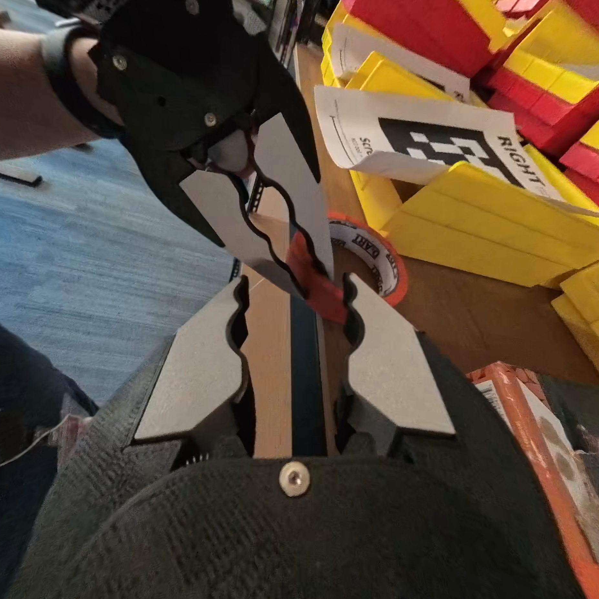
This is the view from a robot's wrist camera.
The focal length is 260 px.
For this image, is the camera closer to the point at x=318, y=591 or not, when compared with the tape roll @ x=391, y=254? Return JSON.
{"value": true}

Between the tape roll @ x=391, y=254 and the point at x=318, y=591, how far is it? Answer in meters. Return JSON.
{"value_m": 0.215}

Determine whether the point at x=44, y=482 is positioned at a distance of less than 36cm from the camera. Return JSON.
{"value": true}

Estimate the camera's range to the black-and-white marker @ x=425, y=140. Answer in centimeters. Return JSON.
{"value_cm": 30.5}

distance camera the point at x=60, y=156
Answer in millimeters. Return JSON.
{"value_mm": 1646}

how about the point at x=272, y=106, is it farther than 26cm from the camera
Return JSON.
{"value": false}

